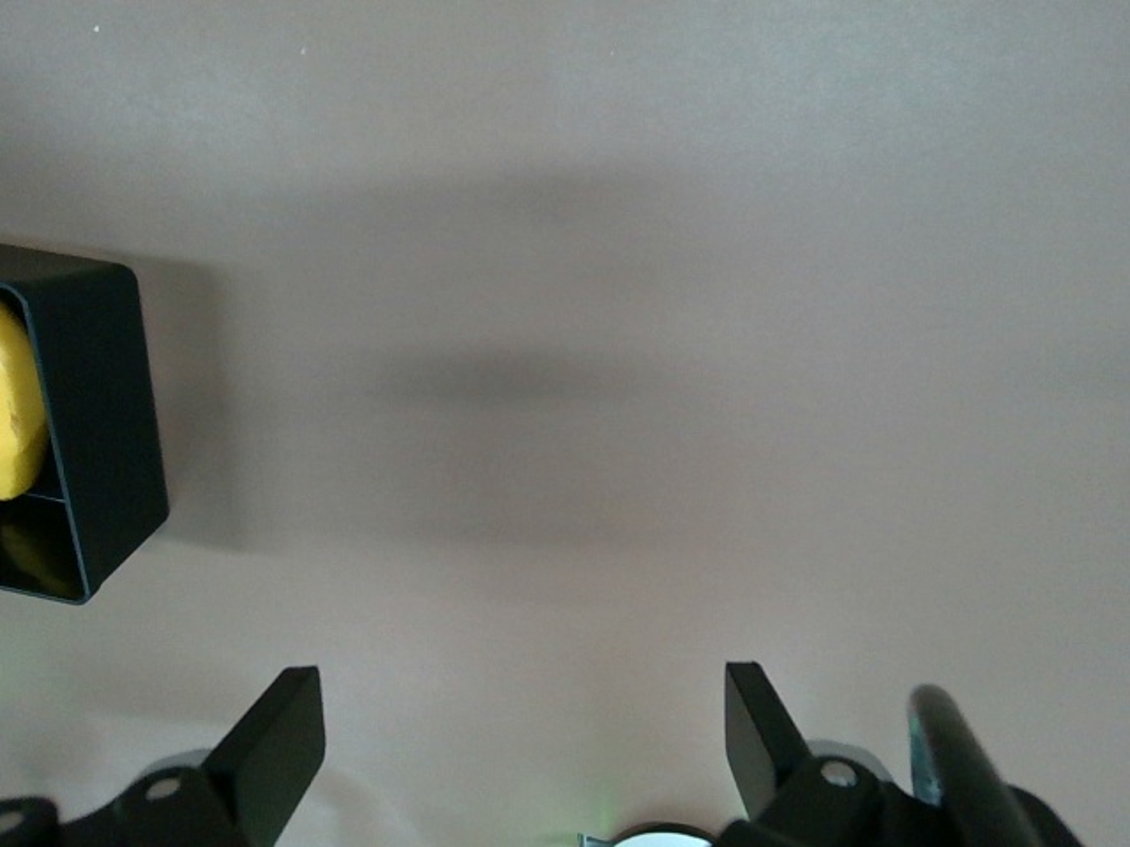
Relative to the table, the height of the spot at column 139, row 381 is 1.6 cm.
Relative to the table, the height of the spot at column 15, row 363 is 6.9 cm.
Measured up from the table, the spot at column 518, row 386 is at 0.0 cm.
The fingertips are 32.1 cm off the table.
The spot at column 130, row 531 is 4.8 cm above the table.
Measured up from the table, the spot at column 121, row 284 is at 1.9 cm.
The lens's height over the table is 44.4 cm.
